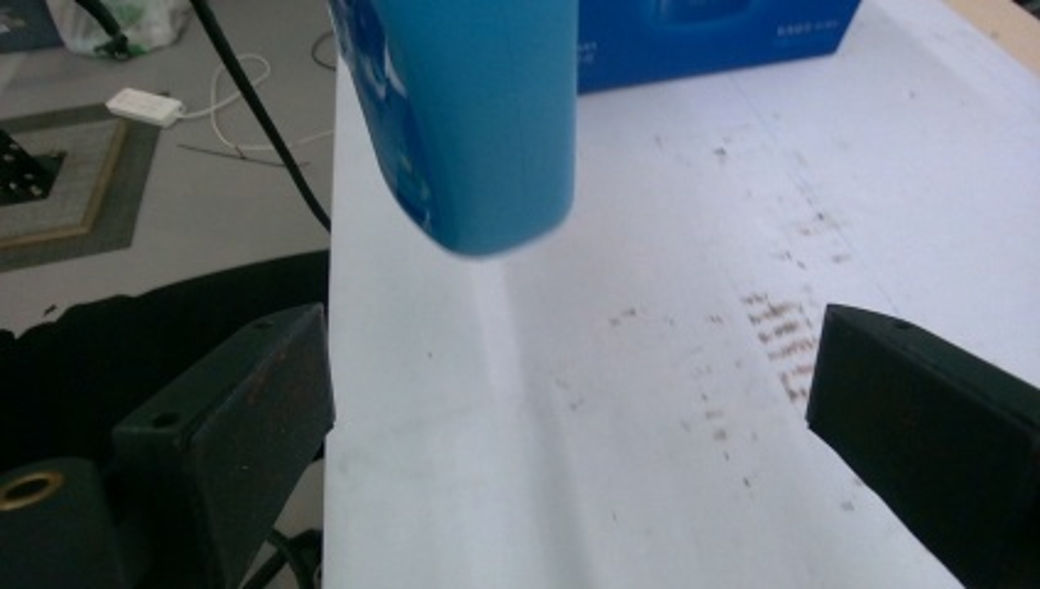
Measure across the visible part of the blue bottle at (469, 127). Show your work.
Physical size ≈ 3.7 cm
Endpoints: (369, 127), (572, 127)
Size in the image = 572 - 369 = 203 px
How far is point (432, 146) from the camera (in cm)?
8.9
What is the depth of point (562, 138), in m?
0.095
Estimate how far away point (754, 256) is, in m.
0.305
